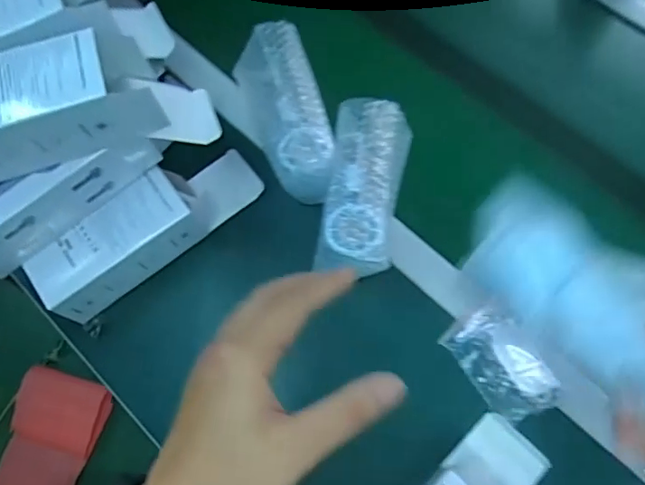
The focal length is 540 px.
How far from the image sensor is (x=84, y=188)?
50.7 cm

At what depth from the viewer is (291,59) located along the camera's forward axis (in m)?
0.596

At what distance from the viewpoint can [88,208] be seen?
0.532 metres

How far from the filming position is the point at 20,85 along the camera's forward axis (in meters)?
0.427

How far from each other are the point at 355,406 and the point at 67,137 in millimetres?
340

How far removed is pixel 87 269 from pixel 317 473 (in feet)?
1.043

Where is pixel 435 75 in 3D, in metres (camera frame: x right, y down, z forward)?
(0.135, -0.199, 0.644)

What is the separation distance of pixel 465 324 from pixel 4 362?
3.927ft

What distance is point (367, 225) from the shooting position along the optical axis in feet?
1.742

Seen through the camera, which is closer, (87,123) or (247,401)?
(247,401)

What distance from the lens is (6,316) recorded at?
130.0 centimetres

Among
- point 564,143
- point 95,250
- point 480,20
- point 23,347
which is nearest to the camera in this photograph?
point 95,250

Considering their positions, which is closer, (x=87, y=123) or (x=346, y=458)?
(x=87, y=123)

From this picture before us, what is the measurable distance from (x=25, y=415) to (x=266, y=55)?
1127 millimetres

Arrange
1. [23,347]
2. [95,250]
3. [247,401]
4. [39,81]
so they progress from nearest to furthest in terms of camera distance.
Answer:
[247,401] → [39,81] → [95,250] → [23,347]

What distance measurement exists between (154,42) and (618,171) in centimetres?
49.9

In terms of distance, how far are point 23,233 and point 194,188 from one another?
176 millimetres

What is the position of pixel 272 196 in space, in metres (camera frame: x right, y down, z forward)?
(-0.056, -0.051, 0.604)

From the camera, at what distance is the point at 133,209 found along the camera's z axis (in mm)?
546

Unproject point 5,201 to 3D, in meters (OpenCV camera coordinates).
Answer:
(-0.276, -0.036, 0.470)

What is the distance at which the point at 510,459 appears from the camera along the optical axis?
0.510 meters

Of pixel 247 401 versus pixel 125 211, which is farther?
pixel 125 211

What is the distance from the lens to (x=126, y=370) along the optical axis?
0.602 meters
